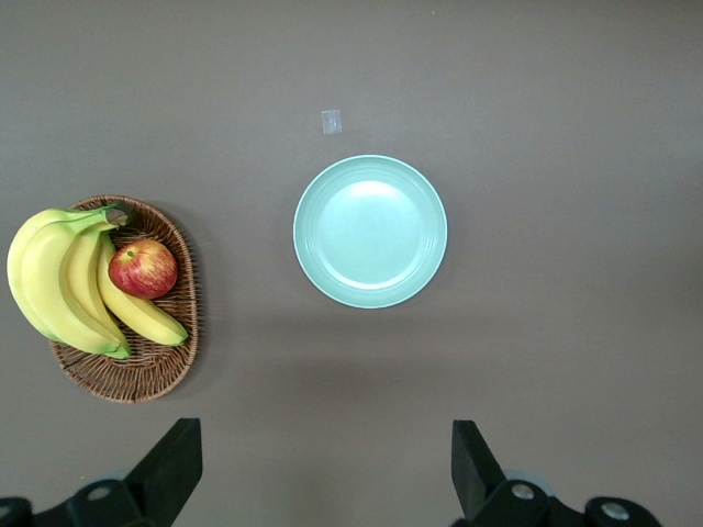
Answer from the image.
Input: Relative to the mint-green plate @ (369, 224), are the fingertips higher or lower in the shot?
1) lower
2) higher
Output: 1) lower
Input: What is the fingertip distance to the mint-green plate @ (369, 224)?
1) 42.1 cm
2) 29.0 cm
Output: 1) 42.1 cm
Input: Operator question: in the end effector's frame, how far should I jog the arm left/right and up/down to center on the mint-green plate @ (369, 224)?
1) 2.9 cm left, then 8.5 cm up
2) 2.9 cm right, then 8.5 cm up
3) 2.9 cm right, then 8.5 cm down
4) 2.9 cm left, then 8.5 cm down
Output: 2) 2.9 cm right, then 8.5 cm up
